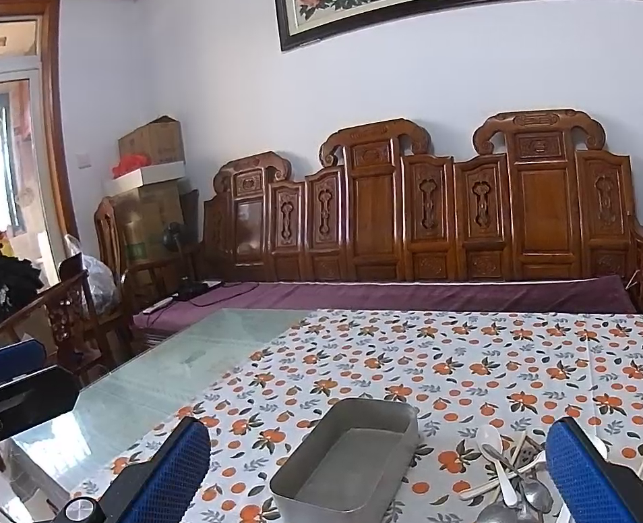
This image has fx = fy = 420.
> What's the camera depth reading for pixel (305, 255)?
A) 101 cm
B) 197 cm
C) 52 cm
B)
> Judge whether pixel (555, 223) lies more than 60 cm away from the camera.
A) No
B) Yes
B)
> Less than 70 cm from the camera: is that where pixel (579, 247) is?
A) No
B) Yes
A)
